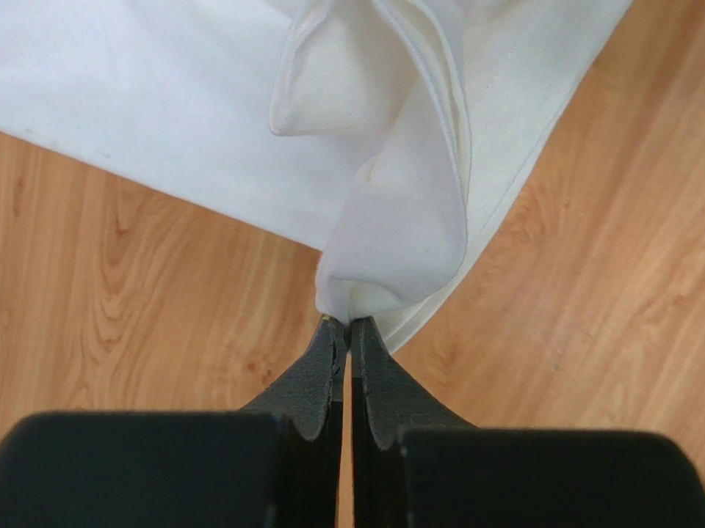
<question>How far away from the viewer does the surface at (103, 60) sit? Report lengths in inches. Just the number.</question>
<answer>9.8</answer>
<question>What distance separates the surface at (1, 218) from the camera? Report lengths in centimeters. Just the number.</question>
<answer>28.7</answer>
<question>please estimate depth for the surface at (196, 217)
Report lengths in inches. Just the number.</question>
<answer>10.6</answer>
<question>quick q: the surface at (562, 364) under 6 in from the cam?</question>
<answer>no</answer>
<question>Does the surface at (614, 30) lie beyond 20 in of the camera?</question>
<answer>no</answer>
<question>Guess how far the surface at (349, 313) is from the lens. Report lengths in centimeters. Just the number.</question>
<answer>14.1</answer>
